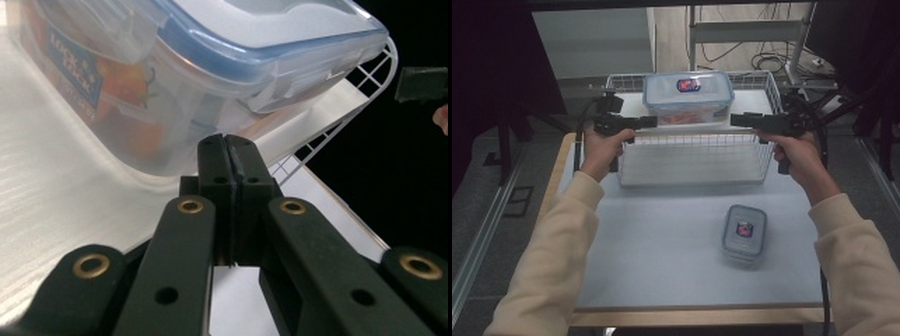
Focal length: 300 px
### Report the depth value at the spot at (342, 190).
Options: 6.9 inches | 26.3 inches | 13.5 inches
26.3 inches

### Estimate how far from the lens the spot at (294, 205) is.
Options: 6.5 inches | 3.1 inches
3.1 inches

### What is the depth value of the spot at (76, 262)?
Options: 2.3 inches | 3.5 inches
2.3 inches

